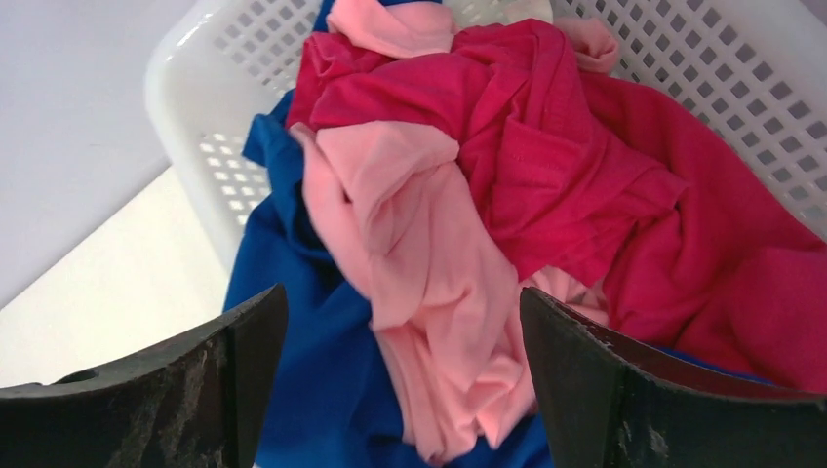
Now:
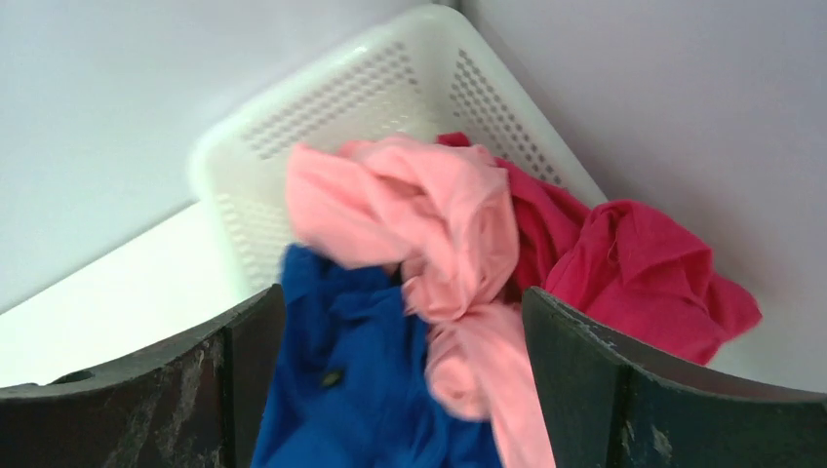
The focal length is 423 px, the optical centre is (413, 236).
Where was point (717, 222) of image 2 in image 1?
out of view
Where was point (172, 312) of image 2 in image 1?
[181, 291]
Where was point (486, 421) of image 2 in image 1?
hidden
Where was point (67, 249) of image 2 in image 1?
[48, 225]
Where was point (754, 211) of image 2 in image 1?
out of view
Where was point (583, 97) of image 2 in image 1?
out of view
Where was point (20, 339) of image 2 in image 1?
[31, 331]
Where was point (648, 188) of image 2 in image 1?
out of view
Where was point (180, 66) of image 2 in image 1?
out of view
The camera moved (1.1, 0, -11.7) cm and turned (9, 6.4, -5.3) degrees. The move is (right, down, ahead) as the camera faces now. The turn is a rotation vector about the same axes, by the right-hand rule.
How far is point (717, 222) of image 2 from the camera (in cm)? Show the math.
In image 1: out of view, so can't triangulate
Depth by eye ~ 22.3 cm
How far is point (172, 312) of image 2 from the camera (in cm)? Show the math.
In image 1: (181, 291)
Lens distortion: small
With the camera's turn undone = (181, 291) rotated by (-9, -6.4, 5.3) degrees = (99, 341)
Shift in x = 99 - 172 = -73 px
Pixels from centre = 99 - 413 = -314 px
Depth = (focal length * move right - pixels from centre * move ahead) / shift = (423 * 1.1 - (-314) * (-11.7)) / (-73) = (465.3 - 3673.8) / (-73) = -3208.5 / (-73) = 44.0 cm
